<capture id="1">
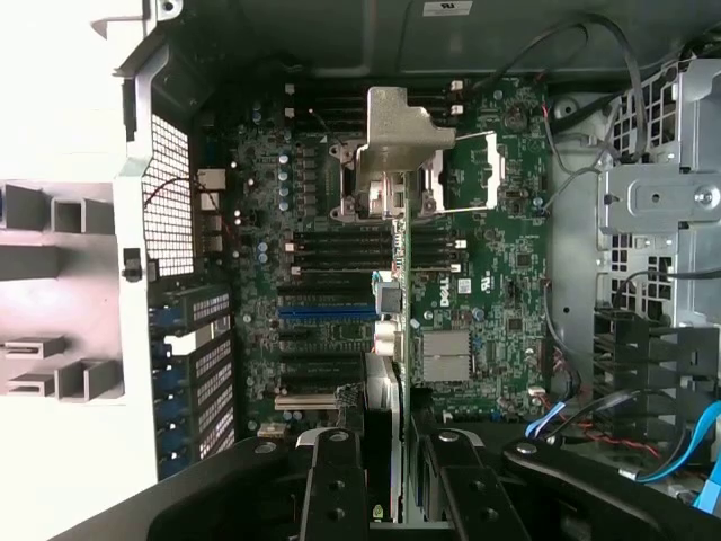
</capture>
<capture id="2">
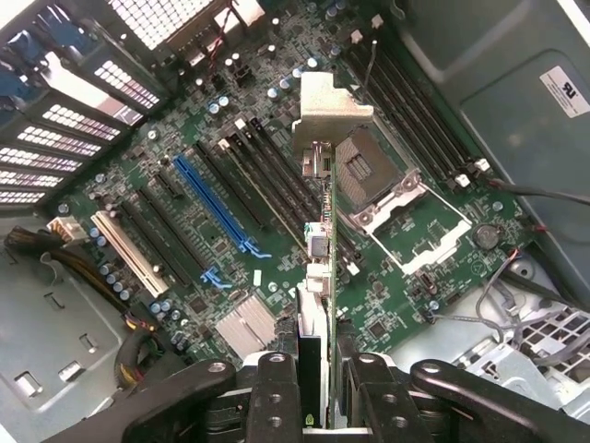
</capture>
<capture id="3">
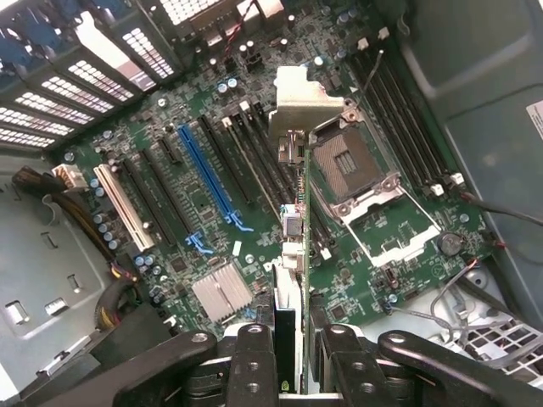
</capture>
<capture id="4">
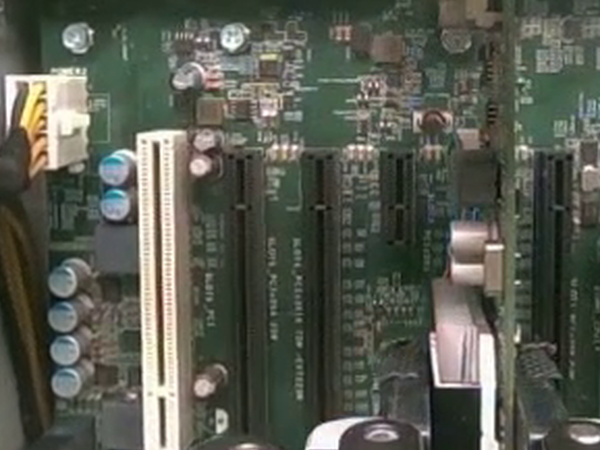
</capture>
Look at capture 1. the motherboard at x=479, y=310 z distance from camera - 40 cm
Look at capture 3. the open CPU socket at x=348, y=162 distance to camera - 31 cm
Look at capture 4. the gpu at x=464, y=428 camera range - 13 cm
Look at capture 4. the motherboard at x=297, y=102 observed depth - 22 cm
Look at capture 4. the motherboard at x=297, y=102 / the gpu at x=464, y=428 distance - 11 cm
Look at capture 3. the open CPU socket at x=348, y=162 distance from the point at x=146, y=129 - 19 cm
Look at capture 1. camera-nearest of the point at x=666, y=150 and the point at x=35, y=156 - the point at x=666, y=150
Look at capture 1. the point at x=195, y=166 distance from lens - 37 cm
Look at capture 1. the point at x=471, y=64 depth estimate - 37 cm
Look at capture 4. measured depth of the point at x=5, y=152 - 18 cm
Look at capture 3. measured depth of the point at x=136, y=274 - 30 cm
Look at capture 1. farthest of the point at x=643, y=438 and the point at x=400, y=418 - the point at x=643, y=438
